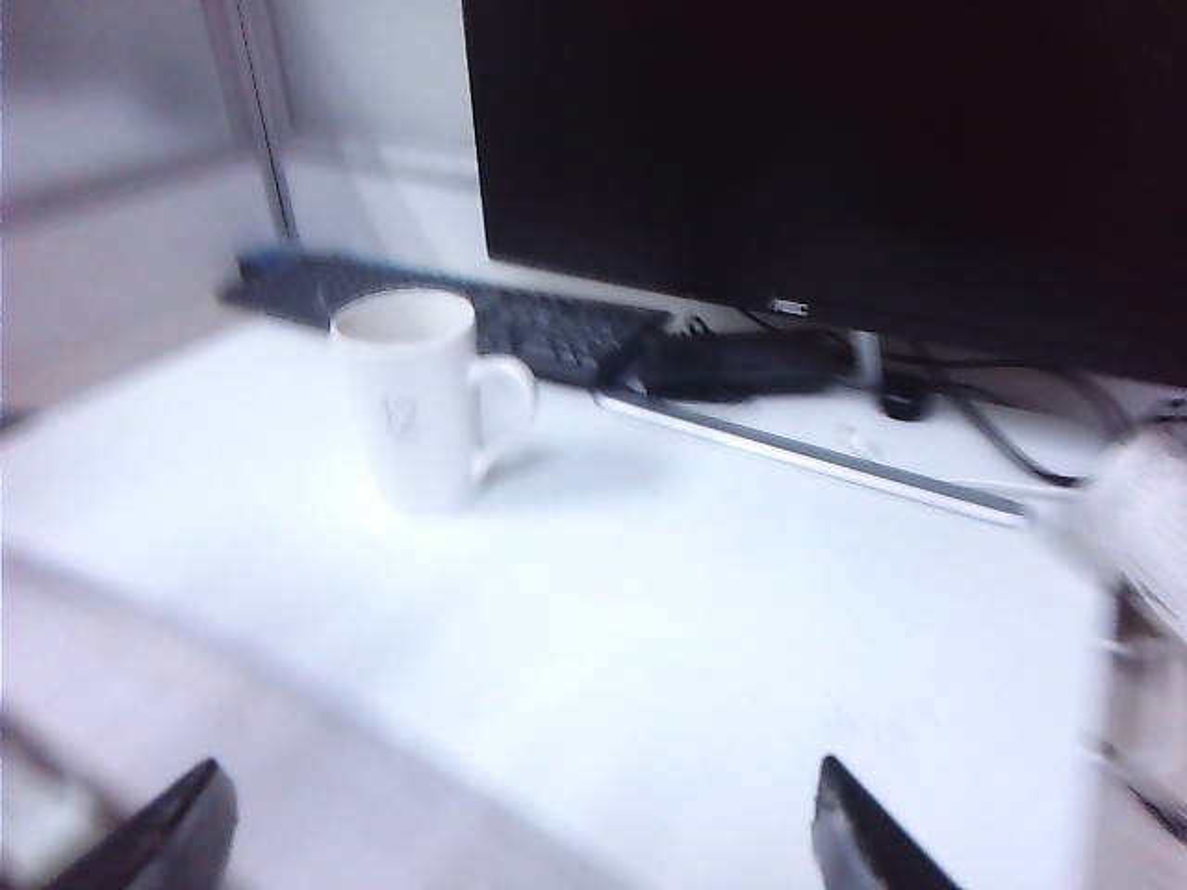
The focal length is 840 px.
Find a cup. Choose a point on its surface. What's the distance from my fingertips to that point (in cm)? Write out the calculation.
Where the fingertips would meet: pixel (525, 770), depth ≈ 9.6 cm
Cup: pixel (394, 360), depth ≈ 47.5 cm
Forward = object depth − fingertip depth = 47.5 − 9.6 = 37.9 cm
Right of the fingertips ≈ -10.9 cm
Down from the fingertips ≈ -8.3 cm
Straight-line distance = √(forward² + right² + down²) = √(37.9² + (-10.9)² + (-8.3)²) = 40.3 cm
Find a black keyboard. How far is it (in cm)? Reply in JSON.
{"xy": [575, 342], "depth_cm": 71.0}
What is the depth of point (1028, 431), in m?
0.622
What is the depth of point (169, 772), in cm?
38.4
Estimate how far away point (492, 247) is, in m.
0.716
